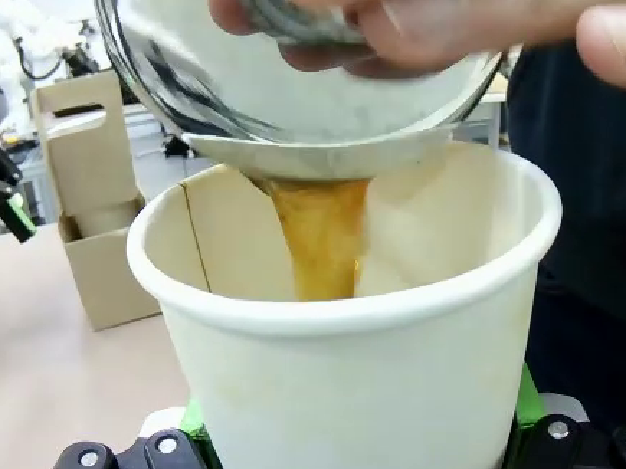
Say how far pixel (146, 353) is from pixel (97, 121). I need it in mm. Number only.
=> 236
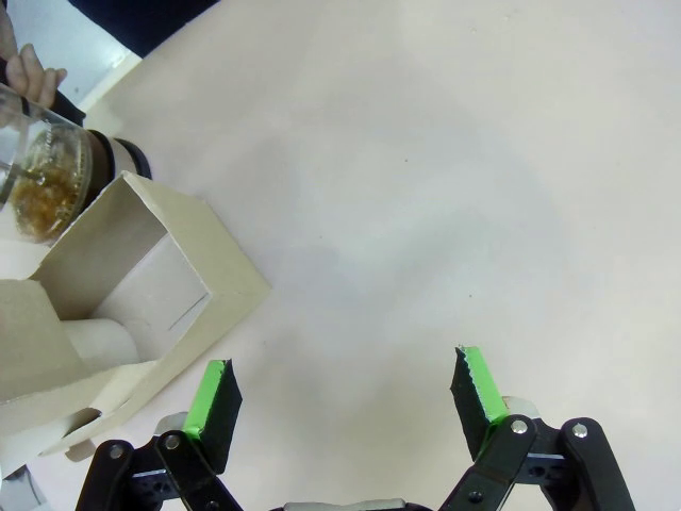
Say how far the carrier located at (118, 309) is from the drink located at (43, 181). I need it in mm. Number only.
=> 120
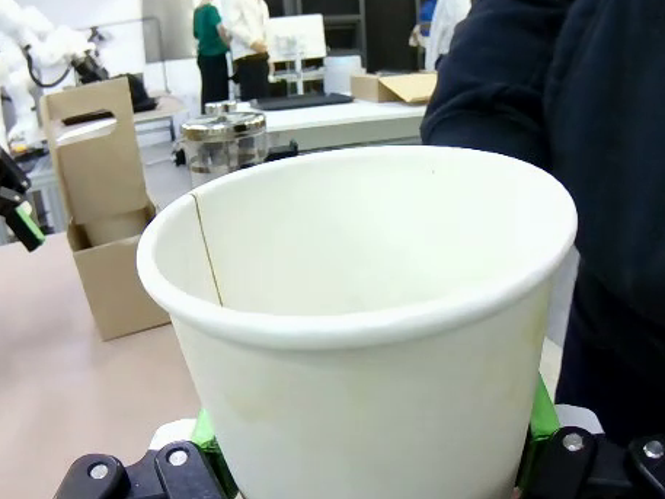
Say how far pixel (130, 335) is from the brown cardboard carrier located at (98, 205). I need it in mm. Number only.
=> 143
